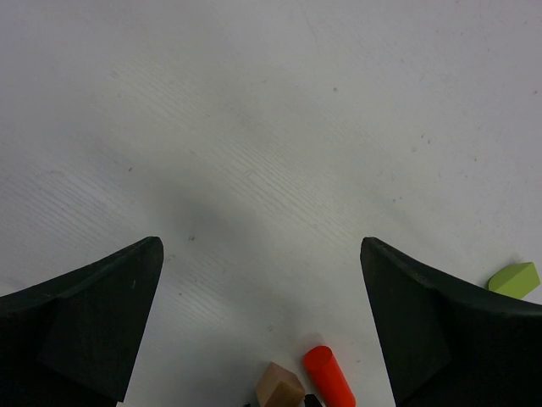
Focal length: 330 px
(1) From the camera's viewpoint, would 'go left of the red cylinder at (320, 364)' be a good hint for finding the lime green block at (517, 280)?
Solution: No.
(2) Suppose the lime green block at (517, 280) gets packed so it sits right over the brown block at (279, 389). In the photo, does the lime green block at (517, 280) move right or left?
Solution: Left.
(3) Discarding the one that sits lower in the picture, which of the brown block at (279, 389) or the lime green block at (517, 280) is kept?
Solution: The lime green block.
